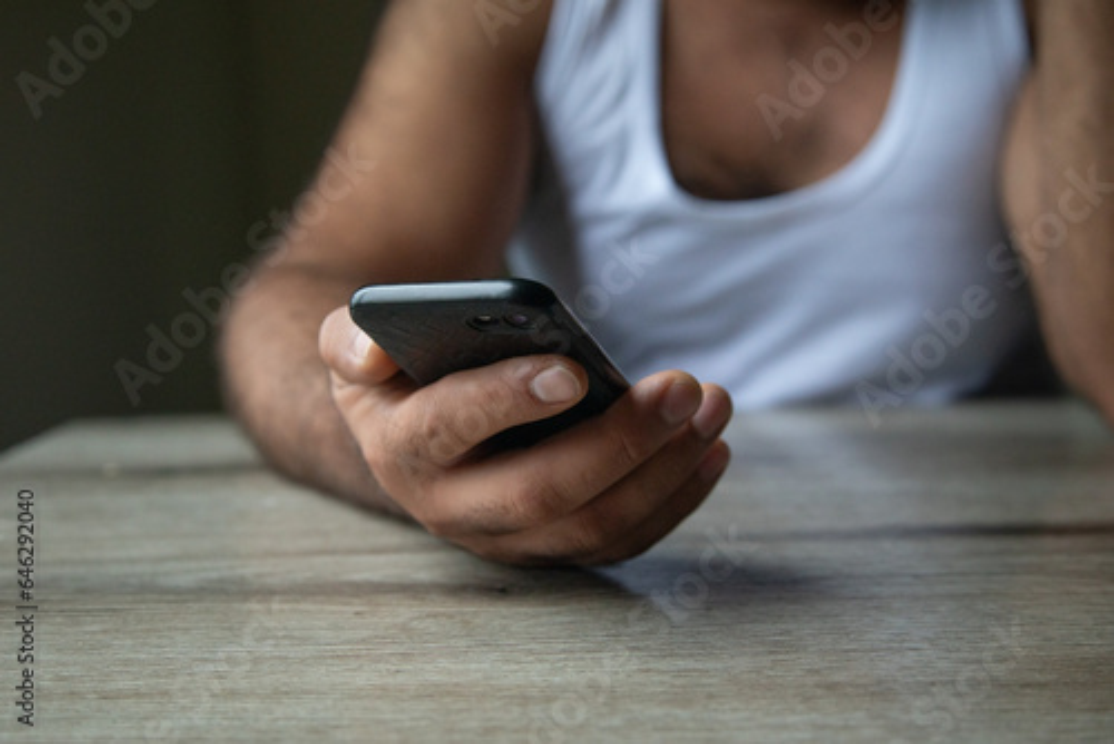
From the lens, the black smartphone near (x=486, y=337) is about 22.0in away.
